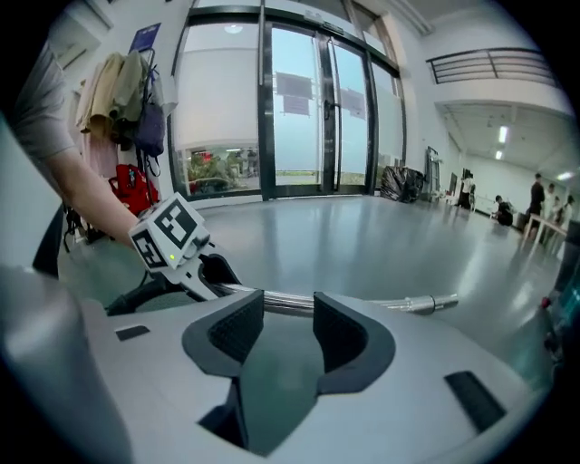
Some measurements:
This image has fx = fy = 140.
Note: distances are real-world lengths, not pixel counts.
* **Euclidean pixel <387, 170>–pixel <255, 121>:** 2.0 m
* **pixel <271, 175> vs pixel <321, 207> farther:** pixel <271, 175>
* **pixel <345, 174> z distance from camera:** 1.7 m
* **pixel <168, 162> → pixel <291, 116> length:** 1.4 m
